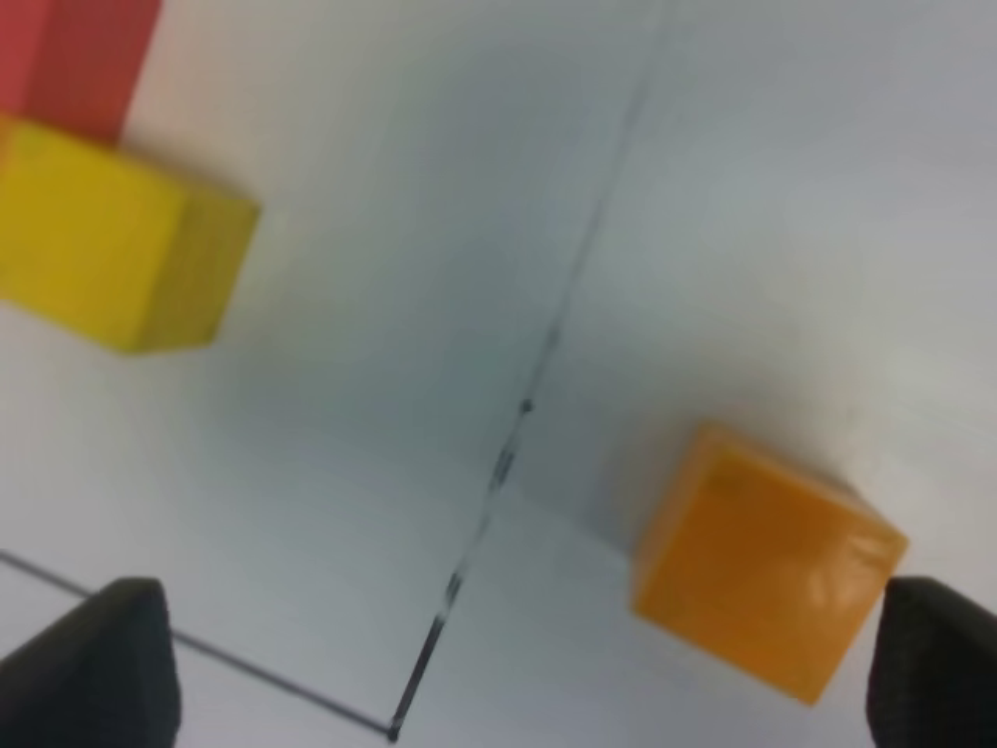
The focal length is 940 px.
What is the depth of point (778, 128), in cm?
22.3
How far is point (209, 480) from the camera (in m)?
0.263
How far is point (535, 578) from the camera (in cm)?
24.8
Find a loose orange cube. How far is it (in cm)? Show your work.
Pixel: (762, 563)
Opposite edges: (659, 508), (865, 617)
Span in pixels = sqrt((865 - 659)^2 + (617 - 508)^2) = 233 px
Physical span: about 5.1 cm
Distance from the camera = focal length * physical span / span in pixels = 940 * 5.1 / 233 = 20.6 cm
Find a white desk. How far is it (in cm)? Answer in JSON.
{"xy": [810, 189], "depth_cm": 22.3}
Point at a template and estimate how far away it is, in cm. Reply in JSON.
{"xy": [117, 243], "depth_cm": 21.6}
